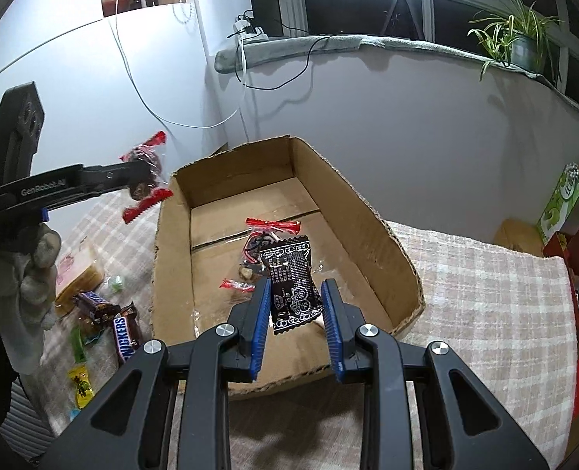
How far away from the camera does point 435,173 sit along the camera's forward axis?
0.551 metres

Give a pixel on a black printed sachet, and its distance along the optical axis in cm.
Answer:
[292,286], 11.7 cm

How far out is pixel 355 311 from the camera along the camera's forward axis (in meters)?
0.091

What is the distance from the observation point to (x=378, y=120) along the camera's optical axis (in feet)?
1.724

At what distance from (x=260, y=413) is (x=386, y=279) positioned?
140 millimetres

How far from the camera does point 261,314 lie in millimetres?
90

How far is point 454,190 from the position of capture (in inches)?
21.78

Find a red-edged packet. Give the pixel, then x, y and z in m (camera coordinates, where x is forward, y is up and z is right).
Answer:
(269, 228), at (0.230, 0.007, -0.020)

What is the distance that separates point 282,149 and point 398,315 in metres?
0.240

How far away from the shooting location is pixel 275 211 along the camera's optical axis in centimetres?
28.0

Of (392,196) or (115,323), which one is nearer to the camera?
(115,323)

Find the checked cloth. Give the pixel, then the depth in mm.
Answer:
[478,290], 173 mm

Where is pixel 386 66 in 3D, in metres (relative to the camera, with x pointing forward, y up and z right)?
(0.419, 0.387, 0.225)

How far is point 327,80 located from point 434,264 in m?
0.516

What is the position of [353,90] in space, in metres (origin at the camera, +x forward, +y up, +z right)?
(0.498, 0.354, 0.157)

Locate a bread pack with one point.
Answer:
(77, 278)

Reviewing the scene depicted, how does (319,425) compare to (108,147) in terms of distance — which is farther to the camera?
(108,147)

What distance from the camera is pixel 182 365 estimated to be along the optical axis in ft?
0.210

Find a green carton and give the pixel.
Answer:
(567, 201)

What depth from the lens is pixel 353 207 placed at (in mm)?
201

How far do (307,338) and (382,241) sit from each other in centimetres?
9.3

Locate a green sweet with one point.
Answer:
[77,338]

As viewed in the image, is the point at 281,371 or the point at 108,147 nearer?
the point at 281,371
